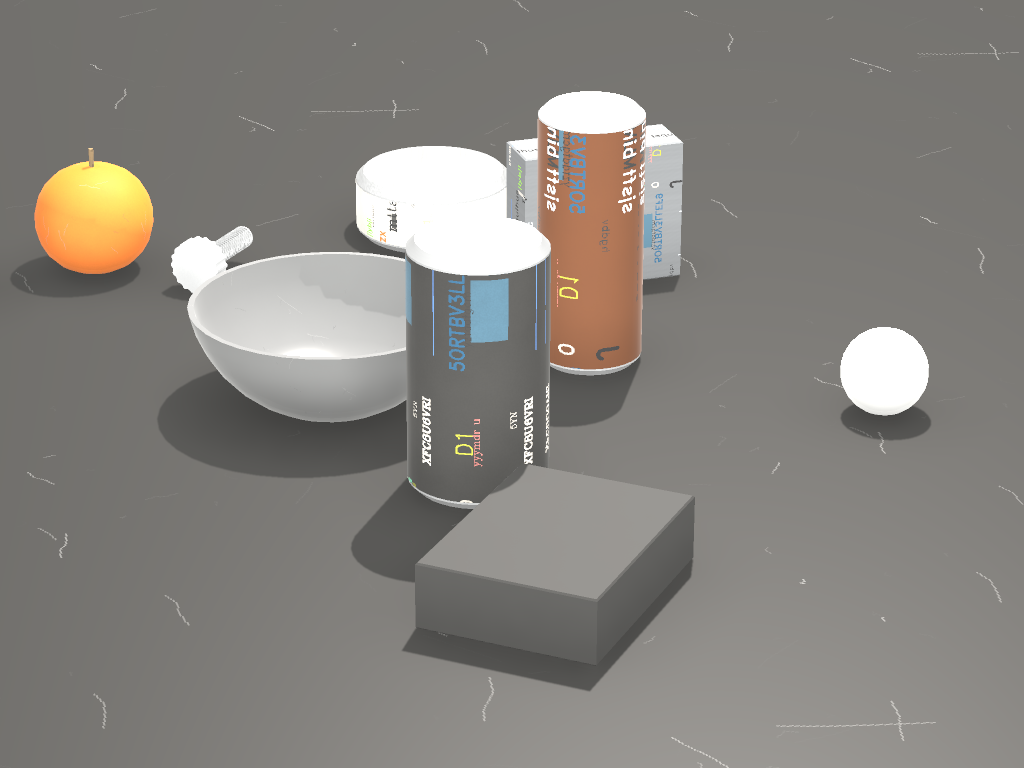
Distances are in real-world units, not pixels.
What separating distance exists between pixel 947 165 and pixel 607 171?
38.9cm

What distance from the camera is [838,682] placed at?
145.2 centimetres

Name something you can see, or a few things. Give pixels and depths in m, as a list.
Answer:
- can [476,355]: 1.568 m
- ball [884,371]: 1.675 m

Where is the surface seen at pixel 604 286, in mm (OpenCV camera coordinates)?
(46, -48, 1722)

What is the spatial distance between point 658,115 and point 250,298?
437mm

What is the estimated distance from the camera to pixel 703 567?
154.9 centimetres

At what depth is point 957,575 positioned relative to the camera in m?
1.543

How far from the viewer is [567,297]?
172.6 cm

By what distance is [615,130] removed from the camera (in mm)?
1691

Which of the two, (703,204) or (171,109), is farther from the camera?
(171,109)

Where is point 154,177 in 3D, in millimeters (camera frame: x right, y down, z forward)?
(-205, -118, 2003)

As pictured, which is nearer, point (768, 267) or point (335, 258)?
point (335, 258)

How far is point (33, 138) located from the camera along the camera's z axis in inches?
81.24

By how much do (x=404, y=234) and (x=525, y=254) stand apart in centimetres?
33.2

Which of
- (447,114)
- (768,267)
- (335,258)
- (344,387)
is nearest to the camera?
(344,387)

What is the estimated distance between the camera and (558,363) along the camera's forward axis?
1.743m

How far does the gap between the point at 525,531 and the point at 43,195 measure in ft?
1.485

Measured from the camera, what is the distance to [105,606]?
151.3cm
